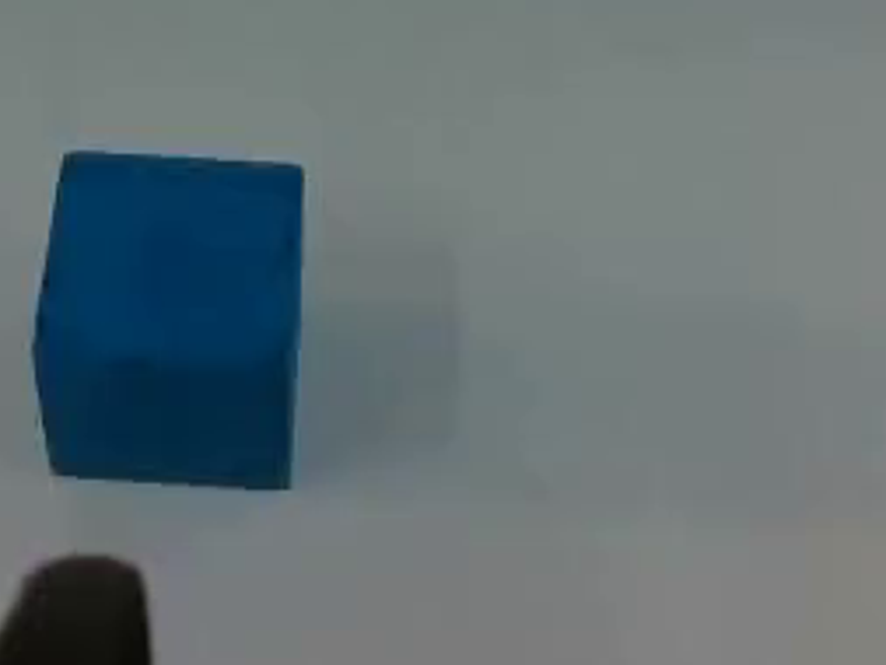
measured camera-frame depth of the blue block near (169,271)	0.415m
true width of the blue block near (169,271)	0.050m
